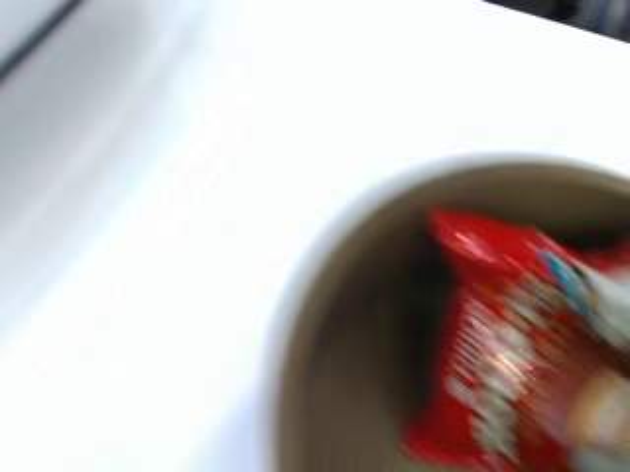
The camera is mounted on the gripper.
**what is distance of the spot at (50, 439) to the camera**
Along the camera's viewing axis, the spot at (50, 439) is 33.9 centimetres out.

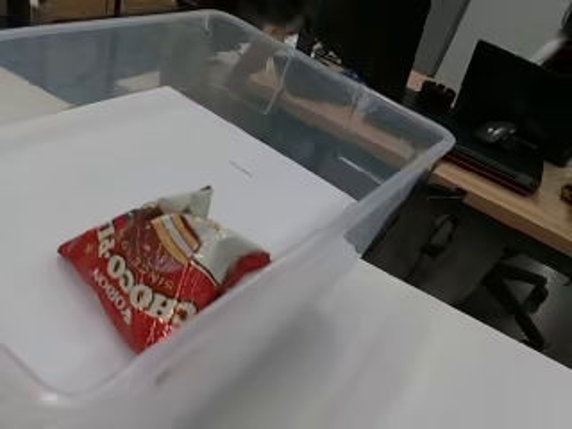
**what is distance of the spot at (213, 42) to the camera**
Along the camera's viewing axis, the spot at (213, 42) is 53.3 centimetres out.

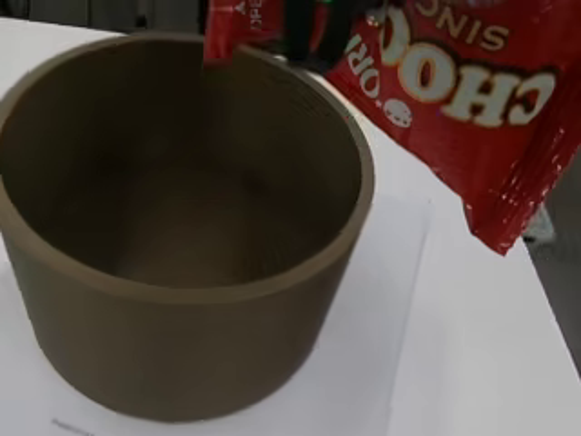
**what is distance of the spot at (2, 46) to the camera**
Along the camera's viewing axis, the spot at (2, 46) is 57.8 centimetres out.

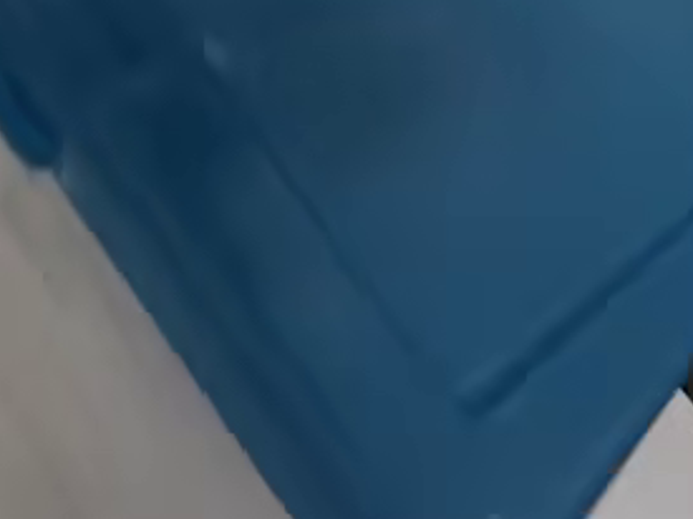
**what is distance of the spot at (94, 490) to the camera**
Along the camera's viewing axis, the spot at (94, 490) is 30.3 centimetres out.

